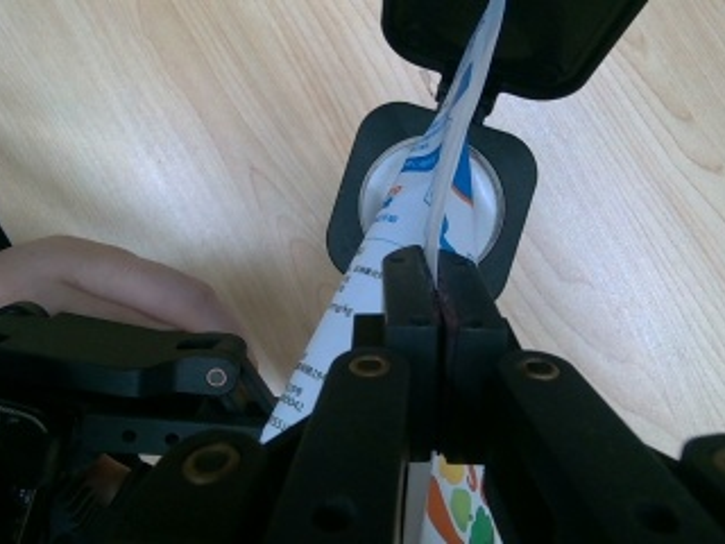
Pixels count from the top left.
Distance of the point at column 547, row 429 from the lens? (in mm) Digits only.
59

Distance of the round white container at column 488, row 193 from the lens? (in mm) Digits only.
195

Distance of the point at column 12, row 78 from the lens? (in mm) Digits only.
285

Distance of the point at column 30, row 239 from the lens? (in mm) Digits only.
286

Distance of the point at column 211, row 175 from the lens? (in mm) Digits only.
279

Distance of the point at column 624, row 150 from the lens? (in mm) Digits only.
267

